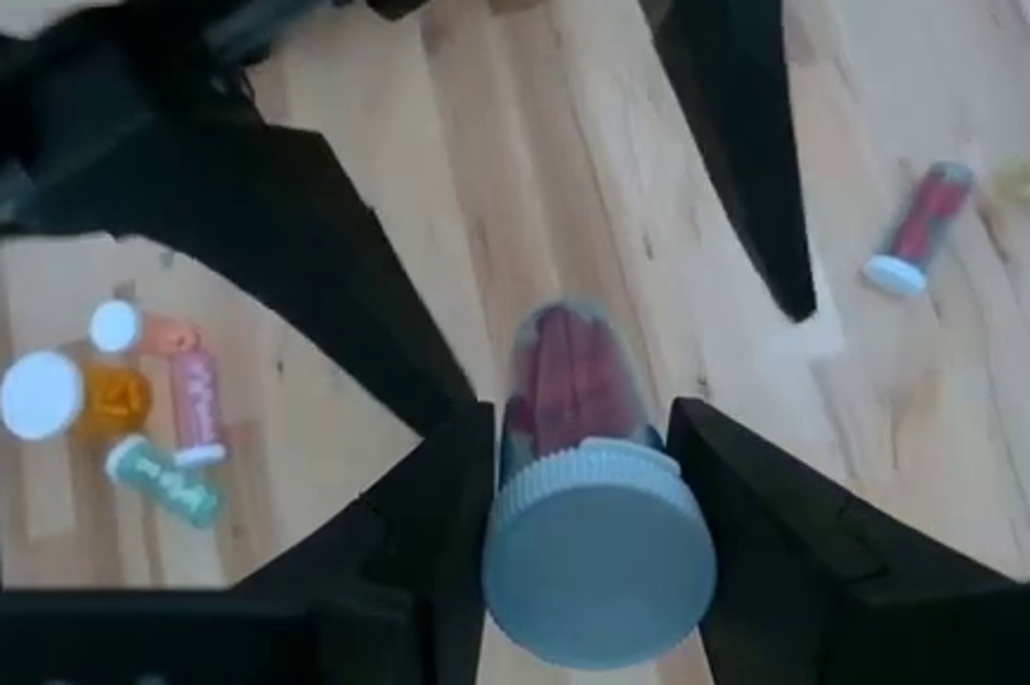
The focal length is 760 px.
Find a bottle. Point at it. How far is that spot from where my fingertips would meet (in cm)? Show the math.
Where the fingertips would meet: pixel (576, 434), depth ≈ 10.9 cm
Bottle: pixel (74, 398), depth ≈ 38.1 cm
Forward = object depth - fingertip depth = 38.1 - 10.9 = 27.2 cm
Right of the fingertips ≈ -22.7 cm
Down from the fingertips ≈ 2.9 cm
Total distance = sqrt(forward^2 + right^2 + down^2) = sqrt(27.2^2 + (-22.7)^2 + 2.9^2) = 35.5 cm
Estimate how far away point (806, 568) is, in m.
0.06
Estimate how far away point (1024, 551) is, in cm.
34.4
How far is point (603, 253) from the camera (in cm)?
40.6
